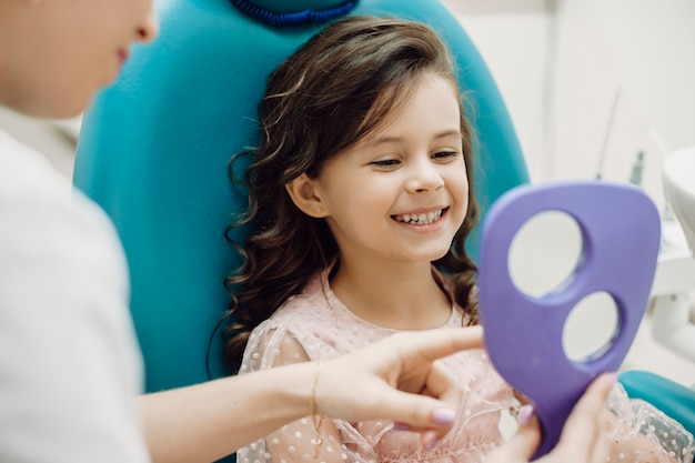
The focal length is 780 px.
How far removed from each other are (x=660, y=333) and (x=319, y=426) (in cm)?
69

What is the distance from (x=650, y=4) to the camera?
1535 millimetres

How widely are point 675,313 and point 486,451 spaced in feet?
1.58

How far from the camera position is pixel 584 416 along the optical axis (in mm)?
543

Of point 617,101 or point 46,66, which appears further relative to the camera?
point 617,101

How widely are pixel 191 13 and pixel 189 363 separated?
38cm

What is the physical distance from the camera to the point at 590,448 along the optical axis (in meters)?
0.54

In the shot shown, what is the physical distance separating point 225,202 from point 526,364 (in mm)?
461

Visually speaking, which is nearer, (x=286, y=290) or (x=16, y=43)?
(x=16, y=43)

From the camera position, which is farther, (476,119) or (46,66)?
(476,119)

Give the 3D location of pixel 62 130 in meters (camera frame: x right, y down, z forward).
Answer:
(-0.77, -0.27, 2.11)

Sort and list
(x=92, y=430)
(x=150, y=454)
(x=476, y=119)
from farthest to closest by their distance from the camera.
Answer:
(x=476, y=119) > (x=150, y=454) > (x=92, y=430)

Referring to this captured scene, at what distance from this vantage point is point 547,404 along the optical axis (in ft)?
1.83

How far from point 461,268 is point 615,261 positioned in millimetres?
497

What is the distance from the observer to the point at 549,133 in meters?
1.86

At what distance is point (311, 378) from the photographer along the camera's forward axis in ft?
2.11

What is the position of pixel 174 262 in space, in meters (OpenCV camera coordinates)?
(-0.19, 0.03, 0.85)

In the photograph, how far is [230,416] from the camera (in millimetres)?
686

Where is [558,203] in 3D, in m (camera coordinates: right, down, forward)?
(0.14, -0.02, 0.52)

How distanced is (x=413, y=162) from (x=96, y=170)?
1.10 ft

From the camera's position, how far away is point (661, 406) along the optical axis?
0.91m

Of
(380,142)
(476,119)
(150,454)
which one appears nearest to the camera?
(150,454)

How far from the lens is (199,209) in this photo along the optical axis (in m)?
0.87
